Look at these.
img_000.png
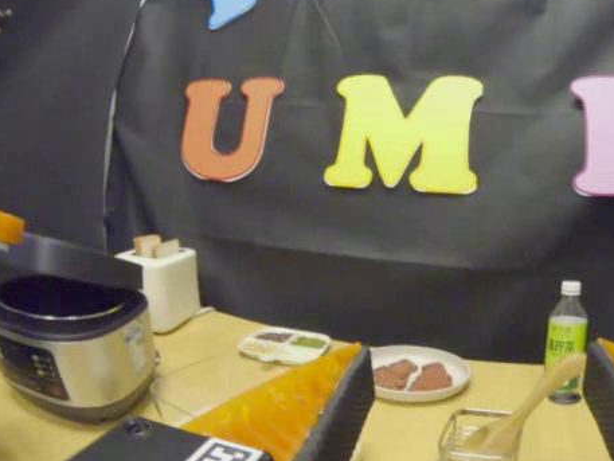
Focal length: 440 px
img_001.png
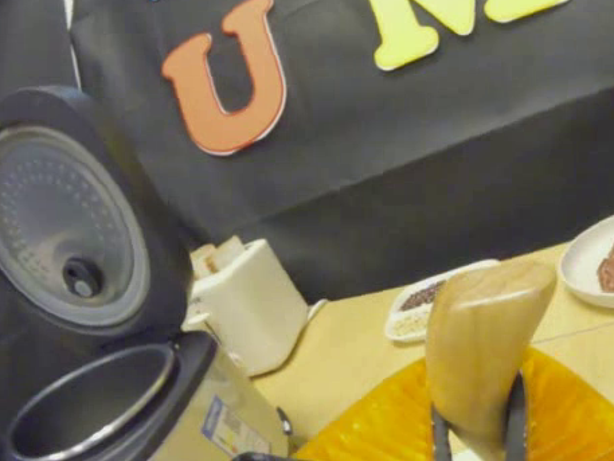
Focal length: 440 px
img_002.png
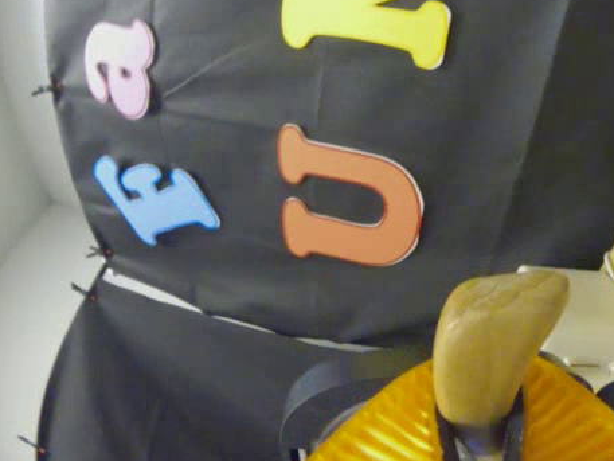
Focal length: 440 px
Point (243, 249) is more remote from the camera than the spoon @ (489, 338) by 908 millimeters.
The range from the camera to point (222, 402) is 978 millimeters.
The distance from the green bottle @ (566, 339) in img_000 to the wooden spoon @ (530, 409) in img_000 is 265 millimeters.
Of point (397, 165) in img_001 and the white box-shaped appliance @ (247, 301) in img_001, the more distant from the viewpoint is point (397, 165) in img_001.
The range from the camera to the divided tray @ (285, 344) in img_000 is 831 millimeters.
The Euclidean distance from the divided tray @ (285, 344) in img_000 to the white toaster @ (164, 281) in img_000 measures 280 millimeters.
